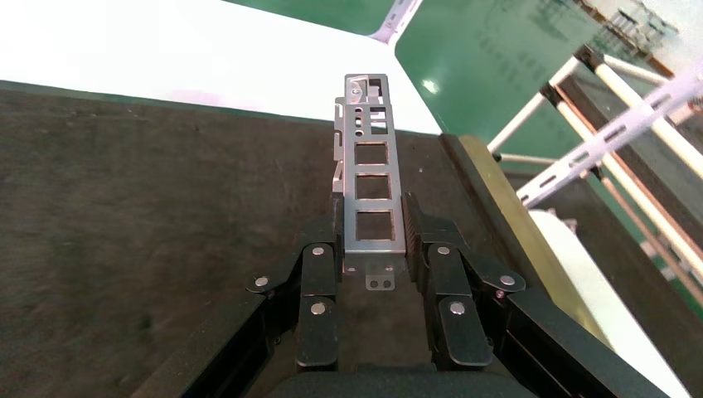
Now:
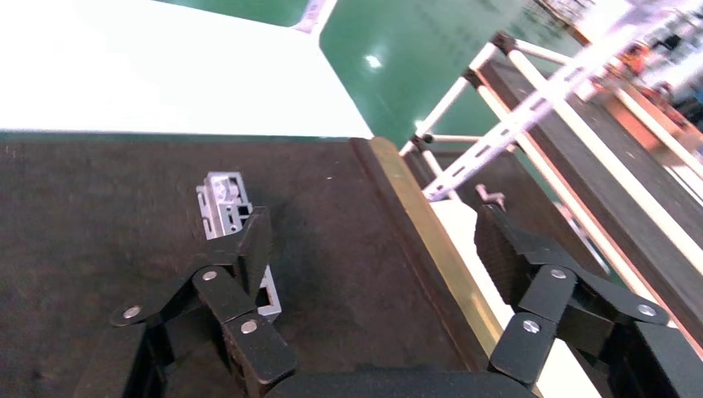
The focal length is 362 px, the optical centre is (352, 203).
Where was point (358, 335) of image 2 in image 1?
hidden
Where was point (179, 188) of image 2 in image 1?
[277, 162]
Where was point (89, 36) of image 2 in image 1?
[194, 31]
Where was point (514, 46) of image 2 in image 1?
[602, 61]
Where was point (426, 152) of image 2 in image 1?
hidden
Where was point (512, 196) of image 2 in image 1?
[585, 224]
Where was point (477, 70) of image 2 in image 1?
[556, 85]
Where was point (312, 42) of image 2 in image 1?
[389, 51]
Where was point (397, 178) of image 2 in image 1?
[490, 178]
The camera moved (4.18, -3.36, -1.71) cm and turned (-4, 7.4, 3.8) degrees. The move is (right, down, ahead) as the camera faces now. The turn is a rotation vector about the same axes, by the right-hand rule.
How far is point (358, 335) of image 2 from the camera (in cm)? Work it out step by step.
Same point in image 1: hidden, so can't triangulate
Estimated depth ≈ 28.8 cm
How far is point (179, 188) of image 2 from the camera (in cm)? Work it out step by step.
Same point in image 1: (277, 162)
Lens distortion: small
With the camera's turn undone = (277, 162) rotated by (4, -7.4, -3.8) degrees = (222, 141)
Shift in y = 141 - 188 = -47 px
Pixels from centre = 141 - 203 = -62 px
Depth = (focal length * move down - pixels from centre * move ahead) / shift = (362 * (-3.36) - (-62) * (-1.71)) / (-47) = (-1216.32 - 106.02) / (-47) = -1322.34 / (-47) = 28.1 cm
